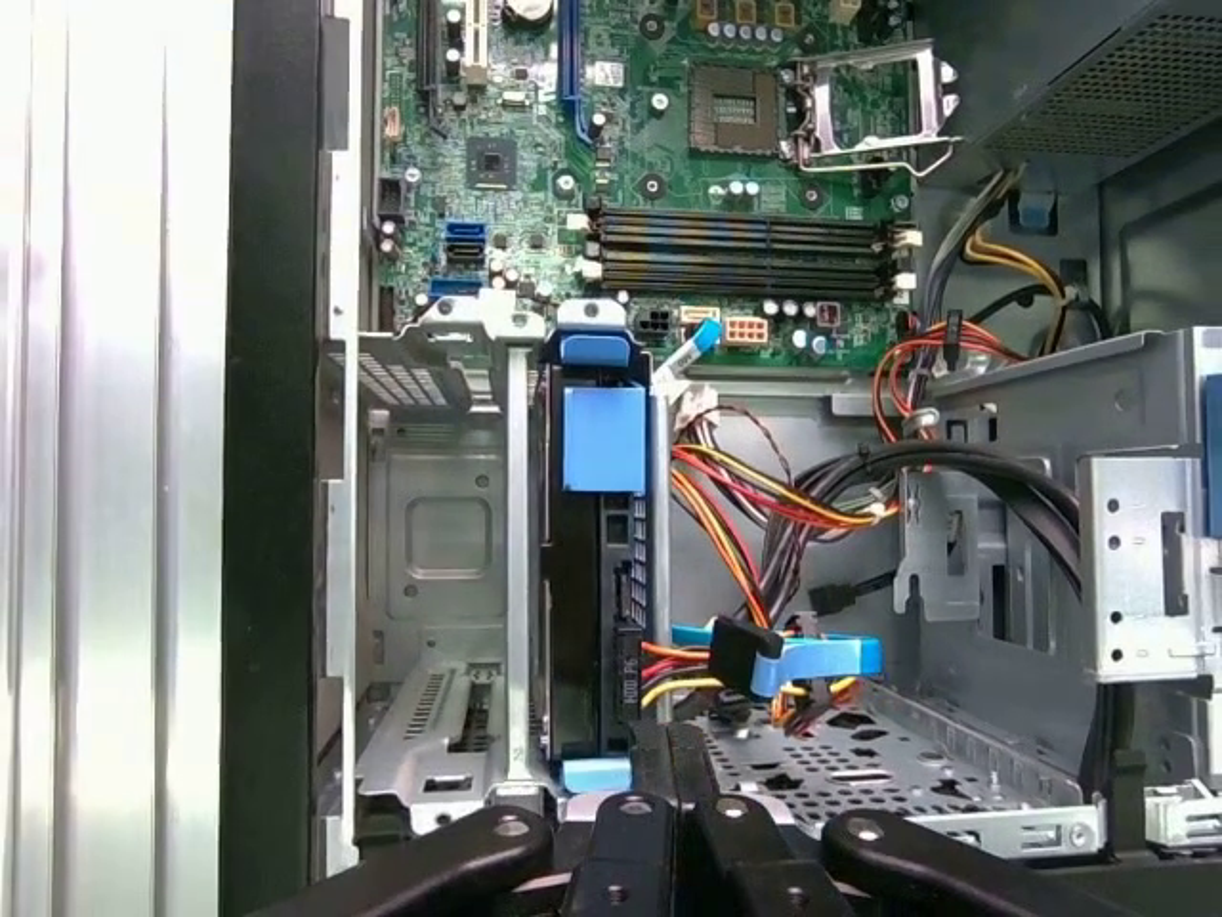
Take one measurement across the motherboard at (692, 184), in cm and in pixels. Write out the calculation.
Real span ≈ 24.7 cm
Opposite edges: (377, 184), (911, 184)
Span in the image = 911 - 377 = 534 px
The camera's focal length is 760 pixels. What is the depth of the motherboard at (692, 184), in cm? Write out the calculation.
Depth = focal length * real span / span in the image = 760 * 24.7 / 534 = 35.2 cm
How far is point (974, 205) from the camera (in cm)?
35.6
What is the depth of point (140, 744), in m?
0.322
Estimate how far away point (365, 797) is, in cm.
17.6
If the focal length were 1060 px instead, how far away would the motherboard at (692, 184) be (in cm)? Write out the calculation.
Depth = focal length * real span / span in the image = 1060 * 24.7 / 534 = 49.0 cm
